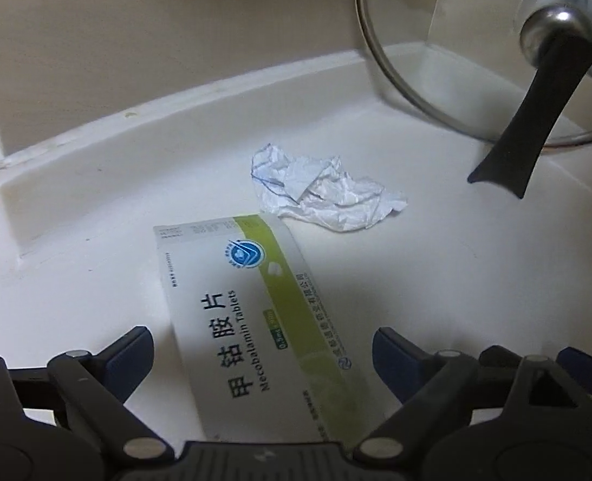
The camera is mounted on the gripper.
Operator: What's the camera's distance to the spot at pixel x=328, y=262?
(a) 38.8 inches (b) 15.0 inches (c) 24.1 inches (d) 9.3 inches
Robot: d
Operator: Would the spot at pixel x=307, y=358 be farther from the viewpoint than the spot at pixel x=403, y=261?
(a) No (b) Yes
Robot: a
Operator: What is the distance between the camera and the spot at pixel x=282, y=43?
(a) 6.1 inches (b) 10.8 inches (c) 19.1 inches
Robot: b
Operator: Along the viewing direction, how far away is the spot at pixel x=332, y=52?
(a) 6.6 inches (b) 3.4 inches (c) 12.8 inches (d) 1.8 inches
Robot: c
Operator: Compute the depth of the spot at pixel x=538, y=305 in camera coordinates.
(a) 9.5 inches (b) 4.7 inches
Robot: a
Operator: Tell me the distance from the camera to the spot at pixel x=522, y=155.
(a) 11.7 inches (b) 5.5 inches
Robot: a
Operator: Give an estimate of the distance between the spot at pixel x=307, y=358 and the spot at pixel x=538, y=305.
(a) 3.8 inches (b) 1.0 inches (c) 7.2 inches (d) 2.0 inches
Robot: c
